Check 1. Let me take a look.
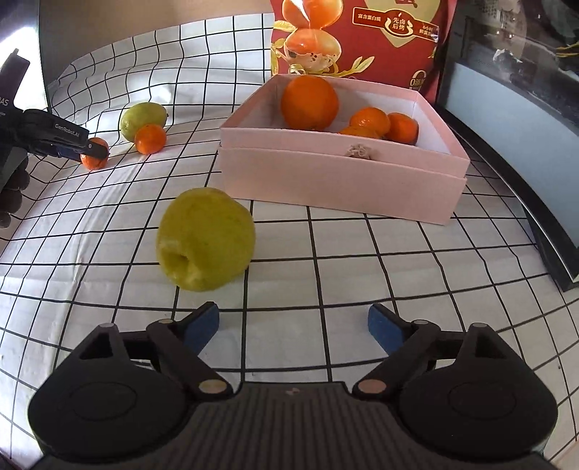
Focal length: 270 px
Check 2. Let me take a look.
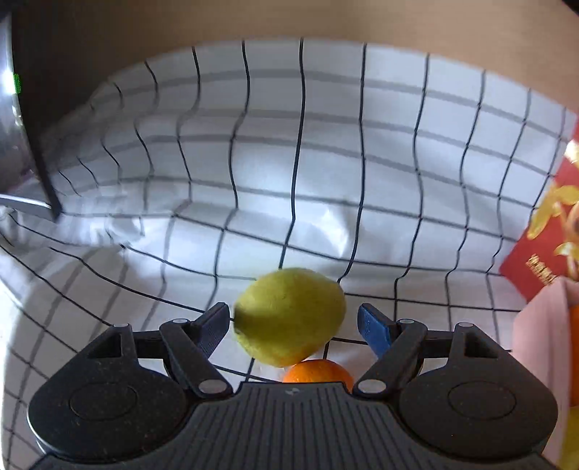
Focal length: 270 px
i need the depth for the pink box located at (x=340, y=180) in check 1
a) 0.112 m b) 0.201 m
b
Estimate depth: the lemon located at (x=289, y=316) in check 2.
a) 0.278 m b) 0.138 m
b
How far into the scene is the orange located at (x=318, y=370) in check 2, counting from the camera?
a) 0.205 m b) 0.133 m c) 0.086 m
b
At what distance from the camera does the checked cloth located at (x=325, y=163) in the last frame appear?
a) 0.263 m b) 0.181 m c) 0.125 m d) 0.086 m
b
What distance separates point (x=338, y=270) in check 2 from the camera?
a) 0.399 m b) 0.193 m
b
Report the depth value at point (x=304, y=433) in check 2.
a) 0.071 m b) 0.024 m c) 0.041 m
c
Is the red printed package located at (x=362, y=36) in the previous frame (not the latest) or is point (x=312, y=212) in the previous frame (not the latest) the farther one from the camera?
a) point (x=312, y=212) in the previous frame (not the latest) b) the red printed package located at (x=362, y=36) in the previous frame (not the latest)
b
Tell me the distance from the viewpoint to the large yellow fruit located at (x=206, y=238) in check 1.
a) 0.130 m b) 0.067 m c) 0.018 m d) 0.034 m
a
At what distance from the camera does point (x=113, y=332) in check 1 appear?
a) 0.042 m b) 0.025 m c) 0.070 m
c
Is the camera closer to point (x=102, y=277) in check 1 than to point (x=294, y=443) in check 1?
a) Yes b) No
b
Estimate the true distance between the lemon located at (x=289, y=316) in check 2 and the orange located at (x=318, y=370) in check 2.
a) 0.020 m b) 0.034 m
b
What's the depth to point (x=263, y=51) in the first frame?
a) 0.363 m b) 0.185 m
a
